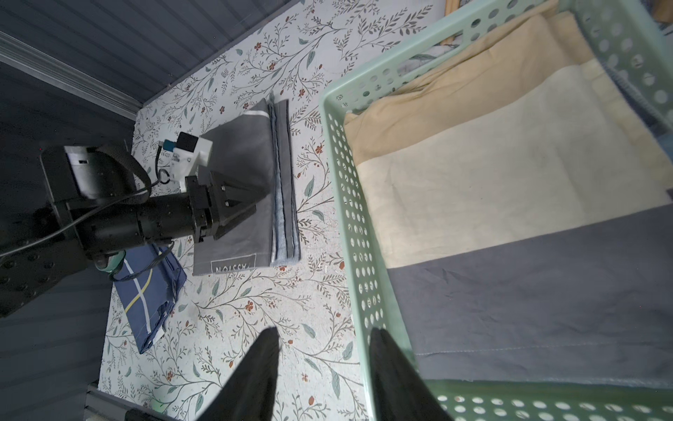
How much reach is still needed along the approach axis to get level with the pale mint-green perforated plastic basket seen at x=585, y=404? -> ~0.035 metres
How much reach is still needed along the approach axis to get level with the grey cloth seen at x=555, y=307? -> ~0.071 metres
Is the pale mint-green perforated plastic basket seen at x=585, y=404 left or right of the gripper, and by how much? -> 0.192 metres right
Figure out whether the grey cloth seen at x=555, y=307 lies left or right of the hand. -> right
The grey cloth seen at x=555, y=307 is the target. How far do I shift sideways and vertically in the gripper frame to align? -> 0.178 metres right, then 0.061 metres down
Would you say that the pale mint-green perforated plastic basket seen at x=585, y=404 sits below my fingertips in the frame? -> yes
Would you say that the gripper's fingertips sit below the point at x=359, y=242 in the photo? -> yes
